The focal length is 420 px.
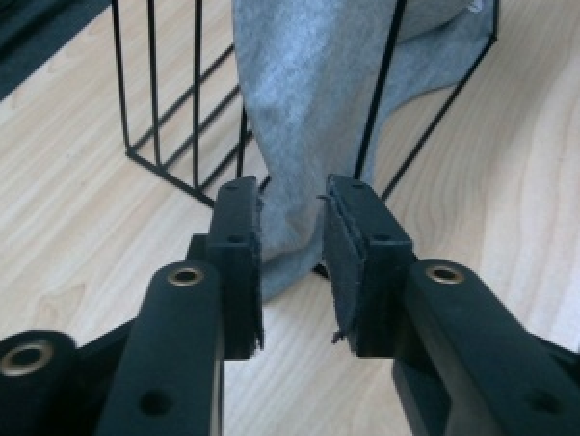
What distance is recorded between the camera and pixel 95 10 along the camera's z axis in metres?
1.488

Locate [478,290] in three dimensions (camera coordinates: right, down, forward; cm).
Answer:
(3.1, 1.2, 7.2)

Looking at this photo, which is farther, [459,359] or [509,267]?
[509,267]

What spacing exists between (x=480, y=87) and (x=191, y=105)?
0.617 ft

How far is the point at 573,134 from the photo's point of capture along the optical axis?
0.781 ft

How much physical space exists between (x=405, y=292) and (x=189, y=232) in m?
0.177

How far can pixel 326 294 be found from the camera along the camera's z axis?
211 mm

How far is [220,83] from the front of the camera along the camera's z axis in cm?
29.6

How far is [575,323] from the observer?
0.191m

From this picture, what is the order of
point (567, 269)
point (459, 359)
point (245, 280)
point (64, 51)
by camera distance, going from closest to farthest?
1. point (459, 359)
2. point (245, 280)
3. point (567, 269)
4. point (64, 51)

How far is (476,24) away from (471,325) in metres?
0.269

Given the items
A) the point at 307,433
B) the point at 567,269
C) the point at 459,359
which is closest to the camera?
the point at 459,359

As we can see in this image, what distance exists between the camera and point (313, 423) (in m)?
0.183

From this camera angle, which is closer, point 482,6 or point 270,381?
point 270,381

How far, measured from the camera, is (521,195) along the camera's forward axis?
0.224 metres

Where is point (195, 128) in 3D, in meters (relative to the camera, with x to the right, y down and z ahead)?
(-0.056, -0.052, 0.241)

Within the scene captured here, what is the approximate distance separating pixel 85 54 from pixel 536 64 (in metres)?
0.328

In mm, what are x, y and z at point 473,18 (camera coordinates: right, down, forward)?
(115, -126, 271)

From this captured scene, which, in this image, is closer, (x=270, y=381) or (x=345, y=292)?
(x=345, y=292)

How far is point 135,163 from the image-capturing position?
269 mm

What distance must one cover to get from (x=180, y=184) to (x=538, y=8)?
0.863 feet

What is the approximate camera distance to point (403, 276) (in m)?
0.082

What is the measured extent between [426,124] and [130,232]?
0.617 feet
